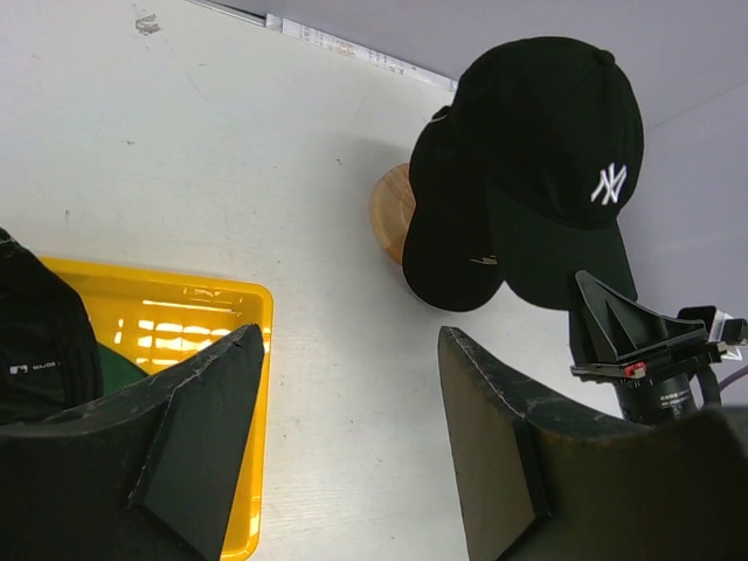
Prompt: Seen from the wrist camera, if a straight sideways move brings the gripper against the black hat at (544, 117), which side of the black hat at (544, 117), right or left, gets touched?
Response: Left

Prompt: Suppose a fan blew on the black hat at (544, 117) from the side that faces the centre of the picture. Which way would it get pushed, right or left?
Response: Right

